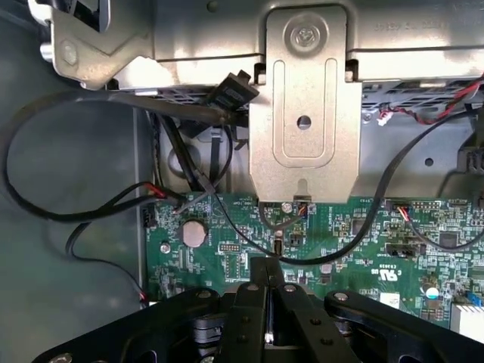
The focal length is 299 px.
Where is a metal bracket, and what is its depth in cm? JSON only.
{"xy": [305, 107], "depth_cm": 13.1}
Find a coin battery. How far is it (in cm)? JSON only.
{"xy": [195, 233], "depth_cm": 22.7}
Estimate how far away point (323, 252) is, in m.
0.218
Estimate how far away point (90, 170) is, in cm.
17.8
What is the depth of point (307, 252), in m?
0.220
